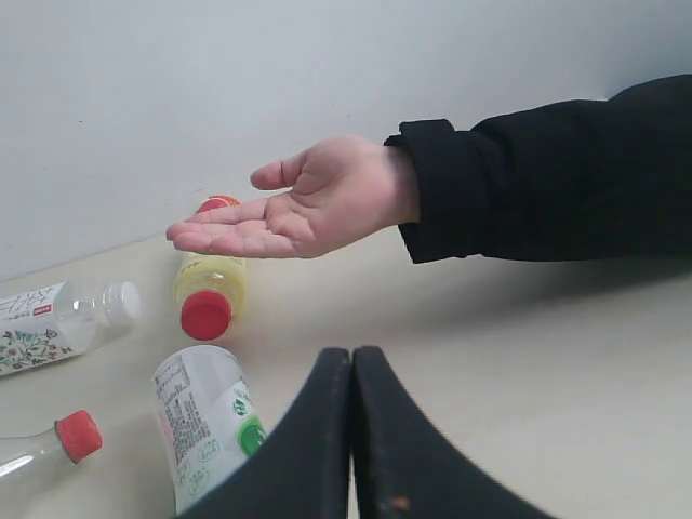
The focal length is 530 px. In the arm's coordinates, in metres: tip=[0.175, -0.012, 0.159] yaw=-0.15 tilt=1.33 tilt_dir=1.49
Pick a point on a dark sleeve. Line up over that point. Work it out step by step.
Dark sleeve: pixel (541, 178)
Where the gripper would land: below the picture
Error right in the picture ≈ 0.100 m
Error up in the picture ≈ 0.202 m
Picture right, in the arm's axes = (cos(yaw), sin(yaw)) = (cos(-0.15), sin(-0.15)) = (0.989, -0.149)
Picture up, in the arm's axes = (-sin(yaw), cos(yaw)) = (0.149, 0.989)
Move = error right × picture right + error up × picture up = 0.100 × (0.989, -0.149) + 0.202 × (0.149, 0.989) = (0.129, 0.185) m
New position = tip + move = (0.175, -0.012) + (0.129, 0.185) = (0.304, 0.173) m
Distance to move = √(0.129² + 0.185²) = 0.226 m
Lined up before moving (within 0.02 m)? 0.226 ≥ 0.02, so no
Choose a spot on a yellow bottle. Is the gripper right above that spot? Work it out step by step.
Yellow bottle: pixel (211, 285)
Where the gripper would land: below the picture
Error right in the picture ≈ -0.160 m
Error up in the picture ≈ 0.281 m
Picture right, in the arm's axes = (cos(yaw), sin(yaw)) = (cos(-0.15), sin(-0.15)) = (0.989, -0.149)
Picture up, in the arm's axes = (-sin(yaw), cos(yaw)) = (0.149, 0.989)
Move = error right × picture right + error up × picture up = -0.160 × (0.989, -0.149) + 0.281 × (0.149, 0.989) = (-0.116, 0.302) m
New position = tip + move = (0.175, -0.012) + (-0.116, 0.302) = (0.059, 0.290) m
Distance to move = √((-0.116)² + 0.302²) = 0.324 m
Lined up (within 0.02 m)? 0.324 ≥ 0.02, so no
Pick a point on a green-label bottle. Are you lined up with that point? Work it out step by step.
Green-label bottle: pixel (207, 423)
Where the gripper would land: below the picture
Error right in the picture ≈ -0.114 m
Error up in the picture ≈ 0.113 m
Picture right, in the arm's axes = (cos(yaw), sin(yaw)) = (cos(-0.15), sin(-0.15)) = (0.989, -0.149)
Picture up, in the arm's axes = (-sin(yaw), cos(yaw)) = (0.149, 0.989)
Move = error right × picture right + error up × picture up = -0.114 × (0.989, -0.149) + 0.113 × (0.149, 0.989) = (-0.096, 0.129) m
New position = tip + move = (0.175, -0.012) + (-0.096, 0.129) = (0.079, 0.117) m
Distance to move = √((-0.096)² + 0.129²) = 0.161 m
Lined up (within 0.02 m)? 0.161 ≥ 0.02, so no
